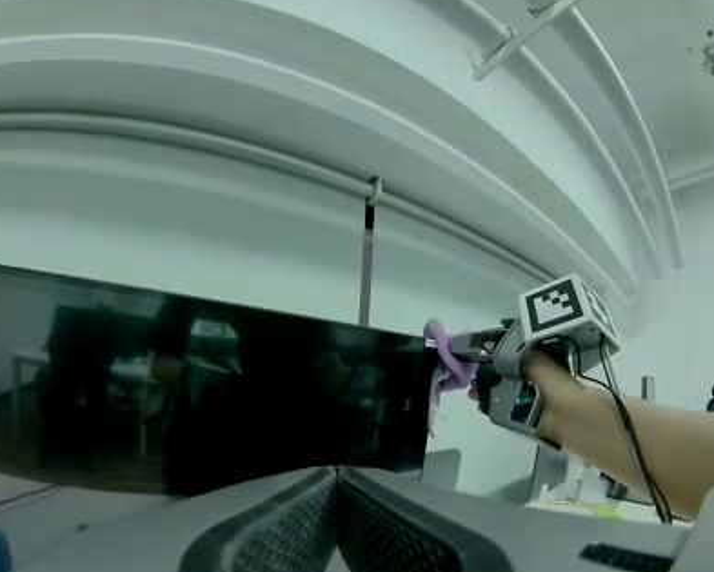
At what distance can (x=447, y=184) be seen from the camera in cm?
95.2

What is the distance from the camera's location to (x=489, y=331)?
30.7 cm

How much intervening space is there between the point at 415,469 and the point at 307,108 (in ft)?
2.779

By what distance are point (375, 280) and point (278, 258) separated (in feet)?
1.043

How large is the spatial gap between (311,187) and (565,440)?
88.7 cm

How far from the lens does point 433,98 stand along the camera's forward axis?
85.6 cm

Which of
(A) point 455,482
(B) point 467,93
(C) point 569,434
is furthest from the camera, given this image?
(B) point 467,93

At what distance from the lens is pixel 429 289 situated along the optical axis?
1.014 metres

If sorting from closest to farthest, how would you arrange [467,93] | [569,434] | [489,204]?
1. [569,434]
2. [467,93]
3. [489,204]

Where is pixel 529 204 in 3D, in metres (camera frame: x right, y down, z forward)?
(0.819, -0.409, 1.215)

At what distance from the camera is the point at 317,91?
69.9 cm

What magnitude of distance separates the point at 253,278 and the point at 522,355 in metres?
0.650

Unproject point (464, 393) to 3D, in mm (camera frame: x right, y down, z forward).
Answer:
(418, 400, 970)

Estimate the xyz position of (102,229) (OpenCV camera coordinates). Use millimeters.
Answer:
(-640, -171, 546)

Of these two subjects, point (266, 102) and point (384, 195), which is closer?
point (266, 102)

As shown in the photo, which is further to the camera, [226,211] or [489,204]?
[489,204]

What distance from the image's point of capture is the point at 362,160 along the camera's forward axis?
87.5 centimetres

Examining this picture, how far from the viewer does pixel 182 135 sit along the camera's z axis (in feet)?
2.215

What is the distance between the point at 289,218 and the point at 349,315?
0.341 meters

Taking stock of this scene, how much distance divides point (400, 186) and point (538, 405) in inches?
34.97

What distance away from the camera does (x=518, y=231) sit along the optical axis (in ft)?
3.848

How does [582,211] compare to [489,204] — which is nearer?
[489,204]

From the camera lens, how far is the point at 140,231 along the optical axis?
1.951 feet
